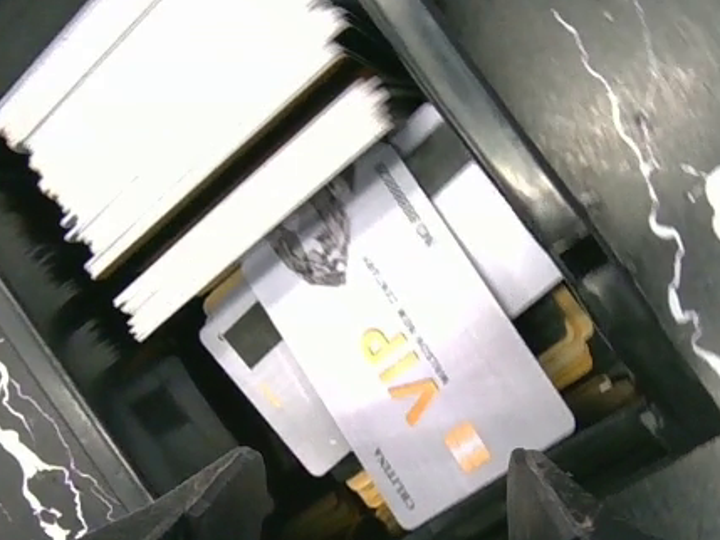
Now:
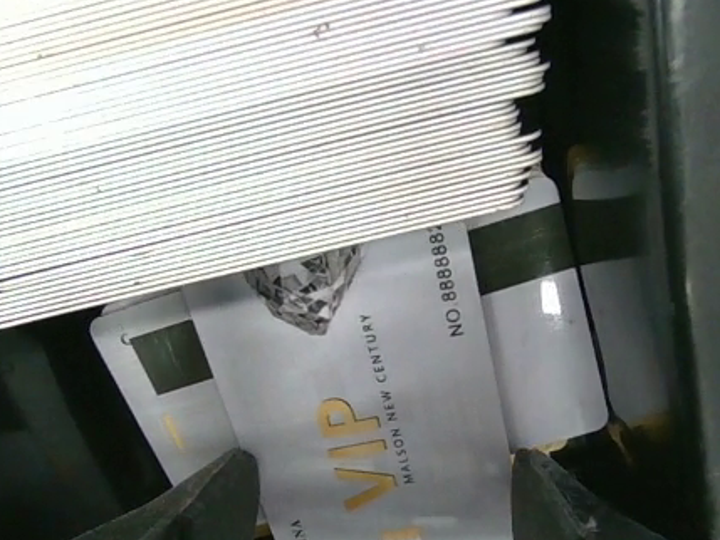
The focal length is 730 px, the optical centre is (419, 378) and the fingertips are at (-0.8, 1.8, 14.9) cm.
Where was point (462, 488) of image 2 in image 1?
[489, 373]
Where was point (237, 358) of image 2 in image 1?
[293, 320]
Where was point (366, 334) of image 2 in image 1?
[372, 271]
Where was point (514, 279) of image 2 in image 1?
[443, 179]
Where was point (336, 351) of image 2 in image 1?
[357, 292]
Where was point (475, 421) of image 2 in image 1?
[473, 310]
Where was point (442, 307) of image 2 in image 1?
[412, 227]
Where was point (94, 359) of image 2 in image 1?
[209, 360]
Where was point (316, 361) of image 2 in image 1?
[346, 305]
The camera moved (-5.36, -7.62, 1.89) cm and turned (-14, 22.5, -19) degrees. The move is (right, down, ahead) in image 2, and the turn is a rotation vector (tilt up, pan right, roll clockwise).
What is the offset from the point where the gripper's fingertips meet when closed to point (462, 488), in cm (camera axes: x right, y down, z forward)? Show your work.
Match in image 1: (489, 373)
Lens distortion: small
Corrected for the turn = (489, 373) rotated by (14, -22.5, 19) degrees = (226, 163)
Parallax in y = 163 - 488 = -325 px
Pixels from centre = 163 - 378 = -215 px
Depth = (focal length * move down - pixels from centre * move ahead) / parallax = (730 * (-7.62) - (-215) * 1.89) / (-325) = (-5562.6 - (-406.35)) / (-325) = -5156.25 / (-325) = 15.9 cm
Right of the camera = (x - centre x) * depth / focal length = (462 - 419) * 15.9 / 730 = 0.9 cm
Down from the camera = (y - centre y) * depth / focal length = (488 - 378) * 15.9 / 730 = 2.4 cm
From the fingertips = (right, down, depth) - fingertips = (0.9, 2.4, 15.9) - (-0.8, 1.8, 14.9) = (1.7, 0.6, 1.0) cm
Between the fingers? maybe
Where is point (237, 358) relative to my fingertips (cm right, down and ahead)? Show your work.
Match in image 1: (293, 320)
Lens distortion: small
Corrected for the turn = (293, 320) rotated by (14, -22.5, 19) degrees = (10, 6)
Parallax in y = 6 - 358 = -352 px
Pixels from centre = 6 - 378 = -372 px
Depth = (focal length * move down - pixels from centre * move ahead) / parallax = (730 * (-7.62) - (-372) * 1.89) / (-352) = (-5562.6 - (-703.08)) / (-352) = -4859.52 / (-352) = 13.8 cm
Right of the camera = (x - centre x) * depth / focal length = (237 - 419) * 13.8 / 730 = -3.4 cm
Down from the camera = (y - centre y) * depth / focal length = (358 - 378) * 13.8 / 730 = -0.4 cm
From the fingertips = (right, down, depth) - fingertips = (-3.4, -0.4, 13.8) - (-0.8, 1.8, 14.9) = (-2.6, -2.2, -1.1) cm
Between the fingers? no
